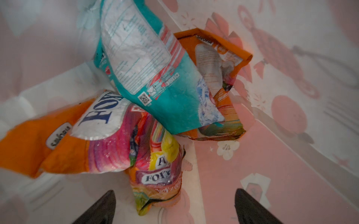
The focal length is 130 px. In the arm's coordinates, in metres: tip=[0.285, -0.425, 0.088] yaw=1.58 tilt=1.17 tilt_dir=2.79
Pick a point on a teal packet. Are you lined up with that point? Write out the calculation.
Teal packet: pixel (155, 77)
Spot straight below the gripper: (131, 200)
Offset right in the image ≈ -0.032 m (measured in the arm's xy plane; from this camera angle, the point appears right of the landing spot)
Offset up in the image ≈ 0.086 m
Image right, in the arm's axes = (cos(yaw), sin(yaw)) = (cos(1.58), sin(1.58)) = (-0.009, 1.000)
Image up, in the arm's axes = (-sin(yaw), cos(yaw)) = (-1.000, -0.009)
Move = offset right · image right + offset up · image up = -0.032 · (-0.009, 1.000) + 0.086 · (-1.000, -0.009) = (-0.086, -0.033) m
New position = tip + move = (0.285, -0.425) + (-0.086, -0.033) = (0.199, -0.458) m
Length of the move = √((-0.086)² + (-0.033)²) = 0.092 m
Lined up (within 0.02 m)? 0.092 ≥ 0.02, so no
